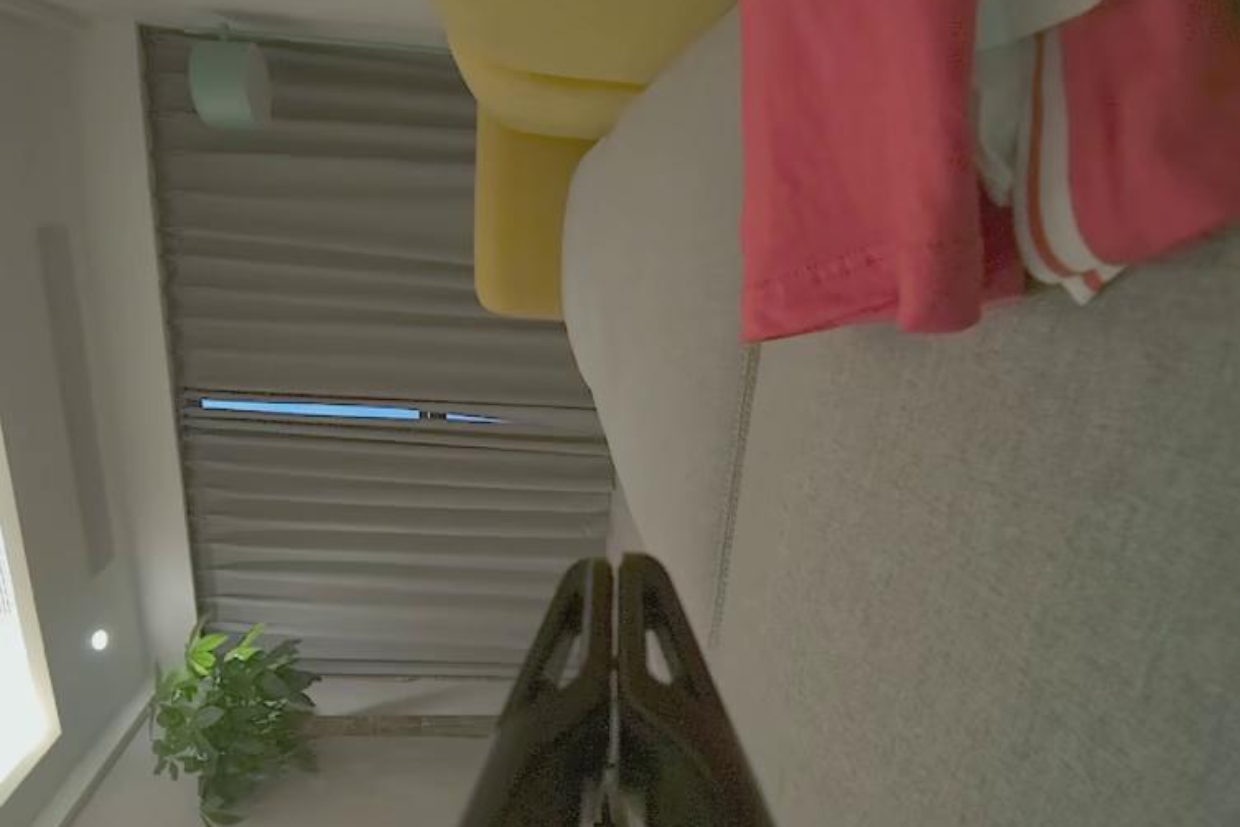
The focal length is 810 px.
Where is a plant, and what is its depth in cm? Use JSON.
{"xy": [229, 712], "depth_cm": 334.5}
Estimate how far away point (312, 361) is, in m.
3.71
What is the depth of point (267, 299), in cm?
359.4
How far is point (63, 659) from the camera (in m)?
3.50
